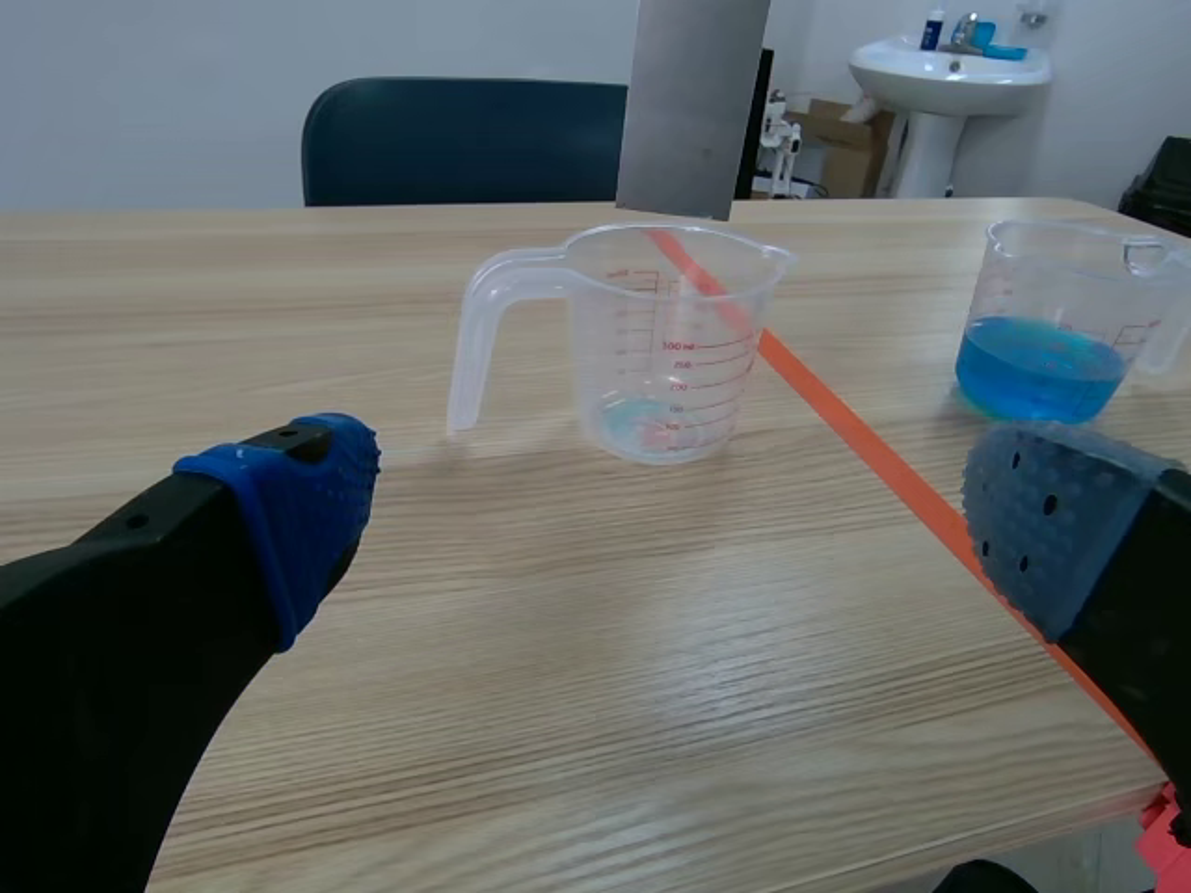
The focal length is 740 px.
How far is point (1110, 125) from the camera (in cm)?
224.0
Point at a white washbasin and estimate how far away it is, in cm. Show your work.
Location: (907, 79)
Edge pixels: (850, 69), (1043, 88)
Apparent size = sqrt((1043 - 850)^2 + (88 - 69)^2) = 194 px
Real size: about 56.2 cm
Depth = focal length * real size / apparent size = 740 * 56.2 / 194 = 214.4 cm
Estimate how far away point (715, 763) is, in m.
0.215
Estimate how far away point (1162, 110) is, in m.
2.162
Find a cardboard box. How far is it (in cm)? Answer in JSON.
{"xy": [858, 147], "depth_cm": 247.8}
